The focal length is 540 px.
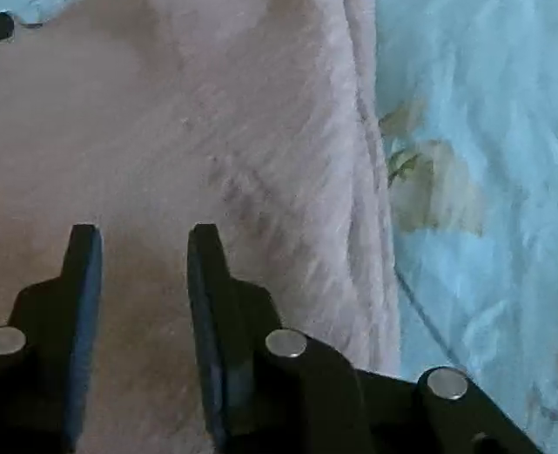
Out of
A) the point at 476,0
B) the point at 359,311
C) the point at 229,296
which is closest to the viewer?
the point at 229,296

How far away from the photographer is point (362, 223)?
148 millimetres

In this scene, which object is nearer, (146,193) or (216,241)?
(216,241)

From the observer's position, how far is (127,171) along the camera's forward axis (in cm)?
16.2

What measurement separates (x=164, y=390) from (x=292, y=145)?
73mm

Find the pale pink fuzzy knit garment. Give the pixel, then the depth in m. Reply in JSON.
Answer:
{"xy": [147, 121], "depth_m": 0.171}

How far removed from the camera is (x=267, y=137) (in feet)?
0.494

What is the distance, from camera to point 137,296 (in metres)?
0.143

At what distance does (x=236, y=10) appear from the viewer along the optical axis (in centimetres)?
17.9

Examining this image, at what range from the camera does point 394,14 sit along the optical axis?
0.686ft

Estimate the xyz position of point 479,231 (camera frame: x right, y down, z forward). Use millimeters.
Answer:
(64, 4, 164)

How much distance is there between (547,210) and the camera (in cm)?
15.8

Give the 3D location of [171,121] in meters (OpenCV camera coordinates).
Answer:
(-0.034, -0.034, 0.167)

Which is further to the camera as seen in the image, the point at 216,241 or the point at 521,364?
the point at 521,364

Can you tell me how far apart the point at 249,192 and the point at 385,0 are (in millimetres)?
123

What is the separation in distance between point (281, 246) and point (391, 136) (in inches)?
2.99

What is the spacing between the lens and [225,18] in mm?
179

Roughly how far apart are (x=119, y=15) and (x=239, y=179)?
11.8 cm
